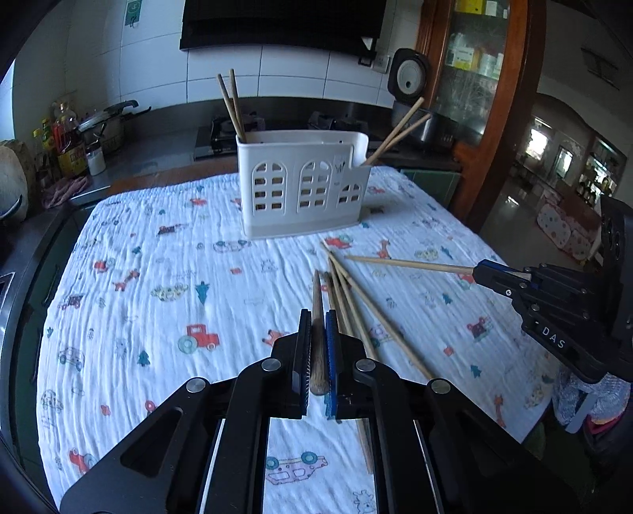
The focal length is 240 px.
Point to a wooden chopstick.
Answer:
(317, 312)

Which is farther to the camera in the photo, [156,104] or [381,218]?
[156,104]

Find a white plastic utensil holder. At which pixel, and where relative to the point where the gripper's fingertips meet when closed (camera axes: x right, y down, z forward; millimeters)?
(303, 184), offset (-21, -130, 186)

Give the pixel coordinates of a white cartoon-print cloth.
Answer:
[158, 301]

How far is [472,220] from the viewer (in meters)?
1.103

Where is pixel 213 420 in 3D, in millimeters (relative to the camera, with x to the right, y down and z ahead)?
(-35, 54, 61)

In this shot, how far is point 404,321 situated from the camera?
27.1 centimetres

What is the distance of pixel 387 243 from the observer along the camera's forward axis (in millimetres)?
380

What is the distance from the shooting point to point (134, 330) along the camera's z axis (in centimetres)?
20.9

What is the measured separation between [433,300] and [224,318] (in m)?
0.263

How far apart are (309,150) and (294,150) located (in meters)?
0.019

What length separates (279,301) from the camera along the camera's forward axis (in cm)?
27.4

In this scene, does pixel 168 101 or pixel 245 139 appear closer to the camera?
pixel 245 139

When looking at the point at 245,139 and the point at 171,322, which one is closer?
the point at 171,322

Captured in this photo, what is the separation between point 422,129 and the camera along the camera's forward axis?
2.979ft

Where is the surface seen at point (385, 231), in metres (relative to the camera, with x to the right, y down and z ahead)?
(0.114, -0.041, 0.408)

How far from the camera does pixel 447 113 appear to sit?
3.369 feet

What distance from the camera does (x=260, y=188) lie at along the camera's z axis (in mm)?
302

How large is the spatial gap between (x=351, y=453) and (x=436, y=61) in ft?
5.122

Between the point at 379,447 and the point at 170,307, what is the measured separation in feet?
0.894
